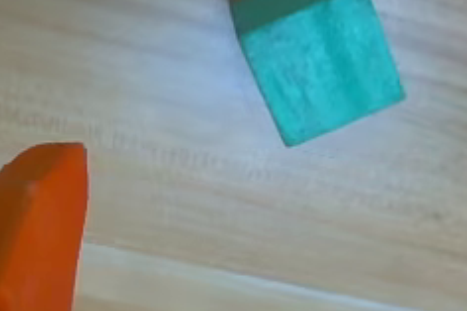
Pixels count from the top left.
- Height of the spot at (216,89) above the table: 0 mm.
